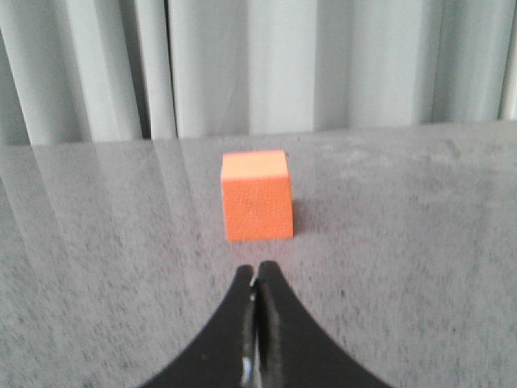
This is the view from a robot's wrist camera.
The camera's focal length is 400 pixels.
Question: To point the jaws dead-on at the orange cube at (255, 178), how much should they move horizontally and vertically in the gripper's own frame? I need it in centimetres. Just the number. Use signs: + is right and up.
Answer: -0.5, -4.0

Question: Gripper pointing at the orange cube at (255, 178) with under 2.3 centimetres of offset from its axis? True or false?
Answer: False.

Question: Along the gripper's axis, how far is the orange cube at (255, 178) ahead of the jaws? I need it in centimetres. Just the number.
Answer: 21.2

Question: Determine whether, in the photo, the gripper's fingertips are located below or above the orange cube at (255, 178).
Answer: Below.

